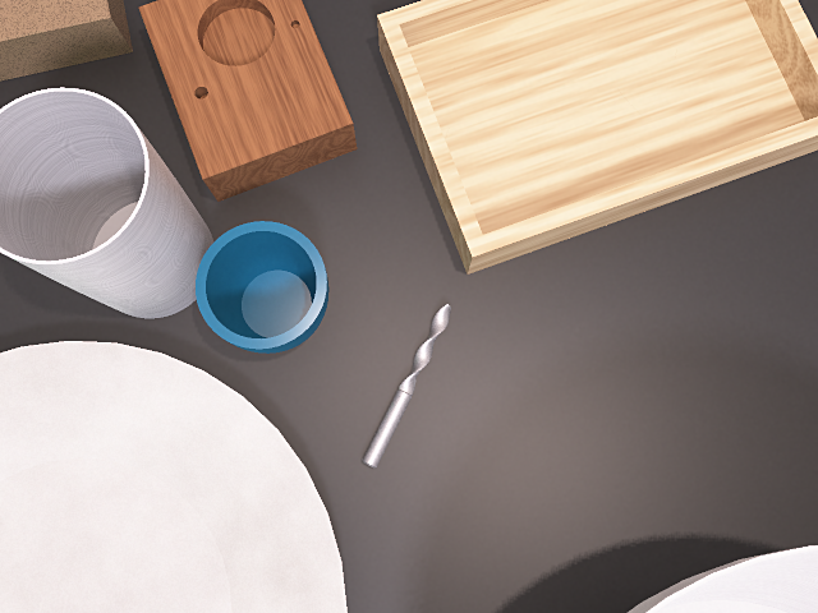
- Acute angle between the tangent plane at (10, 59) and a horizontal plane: 90°
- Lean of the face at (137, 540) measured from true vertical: 90°
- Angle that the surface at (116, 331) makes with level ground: 0°
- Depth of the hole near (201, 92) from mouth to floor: 0.9 centimeters
